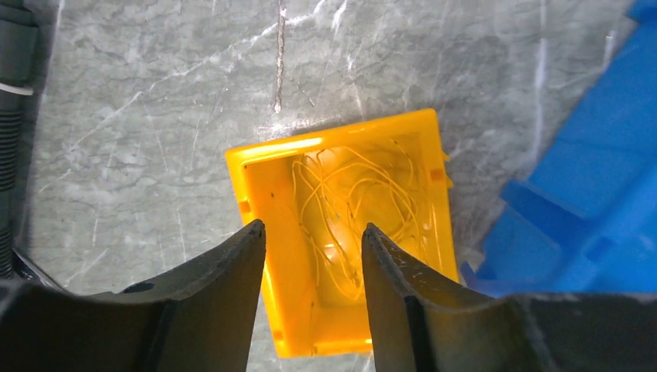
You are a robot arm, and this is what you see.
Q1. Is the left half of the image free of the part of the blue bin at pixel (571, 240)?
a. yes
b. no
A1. a.

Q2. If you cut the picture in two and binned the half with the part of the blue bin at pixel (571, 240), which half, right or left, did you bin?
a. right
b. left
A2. a.

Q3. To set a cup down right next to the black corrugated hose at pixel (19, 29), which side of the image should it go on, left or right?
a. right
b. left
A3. b.

